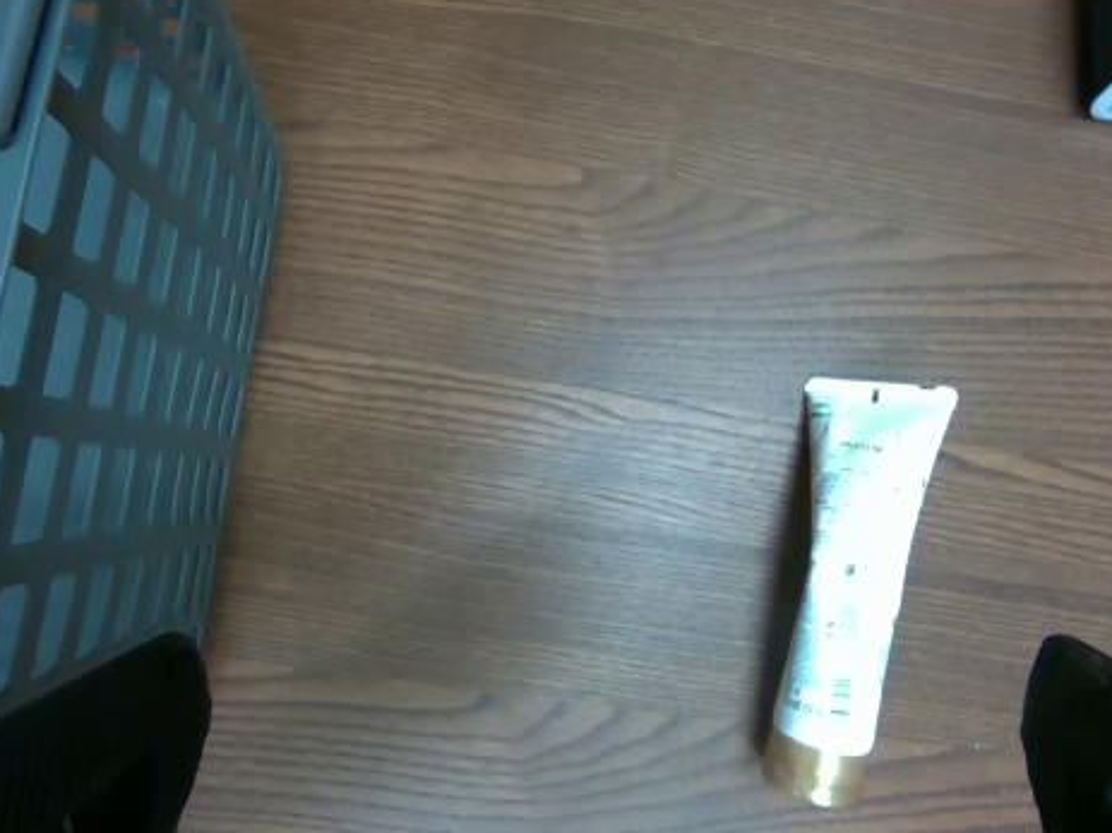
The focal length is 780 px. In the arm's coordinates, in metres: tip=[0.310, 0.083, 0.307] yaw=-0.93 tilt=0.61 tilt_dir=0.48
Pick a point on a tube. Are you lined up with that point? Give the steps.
Tube: at (875, 421)
Spot straight below the gripper: (532, 552)
Offset right in the image ≈ 0.172 m
Offset up in the image ≈ 0.069 m
Image right, in the arm's axes = (cos(yaw), sin(yaw)) = (cos(-0.93), sin(-0.93)) = (0.598, -0.802)
Image up, in the arm's axes = (-sin(yaw), cos(yaw)) = (0.802, 0.598)
Move = offset right × image right + offset up × image up = 0.172 × (0.598, -0.802) + 0.069 × (0.802, 0.598) = (0.158, -0.097) m
New position = tip + move = (0.310, 0.083) + (0.158, -0.097) = (0.468, -0.014) m
Distance to move = √(0.158² + (-0.097)²) = 0.185 m
Lined up (within 0.02 m)? 0.185 ≥ 0.02, so no
